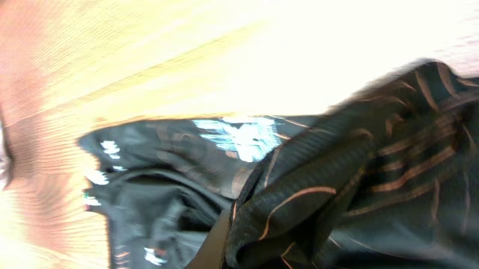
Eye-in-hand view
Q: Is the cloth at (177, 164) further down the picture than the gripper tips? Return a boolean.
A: false
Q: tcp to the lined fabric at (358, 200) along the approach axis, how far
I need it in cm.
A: 3.7
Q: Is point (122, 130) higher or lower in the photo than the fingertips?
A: higher
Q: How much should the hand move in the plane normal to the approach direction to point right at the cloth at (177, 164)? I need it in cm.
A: 5.3 to the left, 4.0 down
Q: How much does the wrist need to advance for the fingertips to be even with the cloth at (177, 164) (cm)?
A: 10.7
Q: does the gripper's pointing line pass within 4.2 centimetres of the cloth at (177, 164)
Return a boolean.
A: false
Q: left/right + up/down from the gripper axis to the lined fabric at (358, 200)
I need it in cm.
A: 6.8 to the right, 2.0 down
